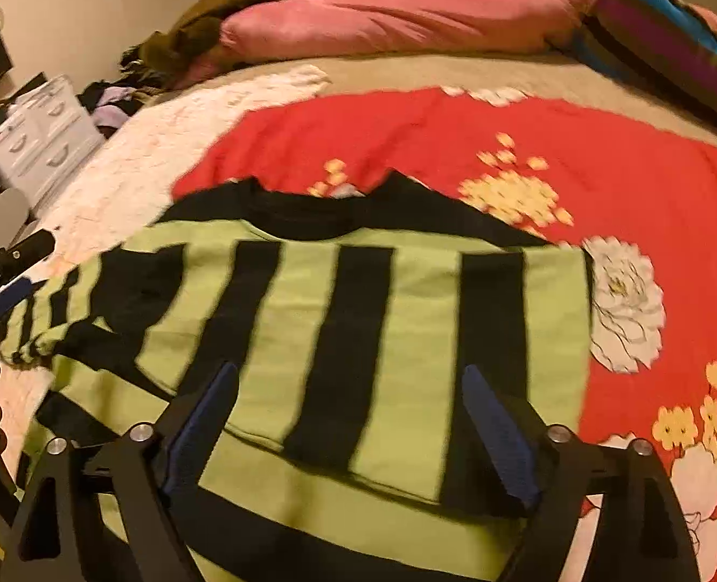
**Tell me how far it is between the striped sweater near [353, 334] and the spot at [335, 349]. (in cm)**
1.4 cm

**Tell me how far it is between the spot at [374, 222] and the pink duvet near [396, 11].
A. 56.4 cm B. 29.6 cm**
A

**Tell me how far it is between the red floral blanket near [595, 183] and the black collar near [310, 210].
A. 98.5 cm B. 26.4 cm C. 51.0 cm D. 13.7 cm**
B

